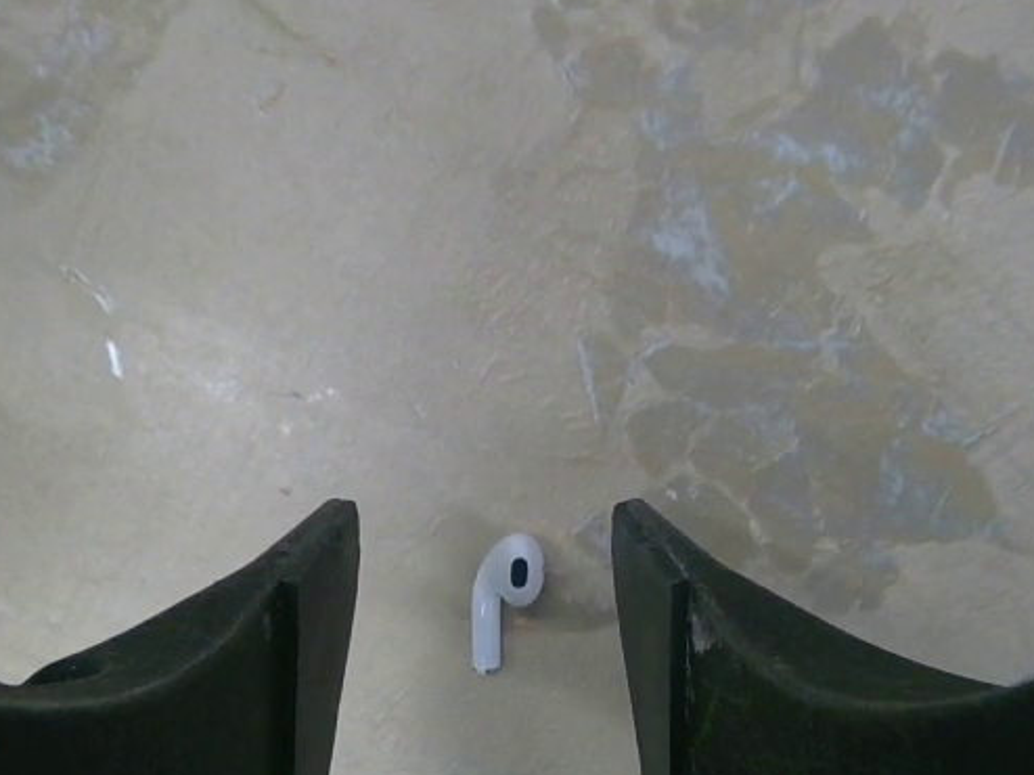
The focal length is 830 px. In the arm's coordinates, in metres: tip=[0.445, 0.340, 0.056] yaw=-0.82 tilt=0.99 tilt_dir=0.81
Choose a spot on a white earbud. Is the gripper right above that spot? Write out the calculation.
White earbud: pixel (511, 570)
Spot straight below the gripper: (501, 514)
Gap right in the picture ≈ 0.002 m
Gap up in the picture ≈ -0.013 m
Picture right, in the arm's axes = (cos(yaw), sin(yaw)) = (cos(-0.82), sin(-0.82)) = (0.682, -0.731)
Picture up, in the arm's axes = (-sin(yaw), cos(yaw)) = (0.731, 0.682)
Move = gap right * picture right + gap up * picture up = 0.002 * (0.682, -0.731) + (-0.013) * (0.731, 0.682) = (-0.008, -0.010) m
Goal = tip + move = (0.445, 0.340) + (-0.008, -0.010) = (0.437, 0.330) m
Distance to move = sqrt((-0.008)^2 + (-0.010)^2) = 0.013 m
Lined up (within 0.02 m)? 0.013 < 0.02, so yes
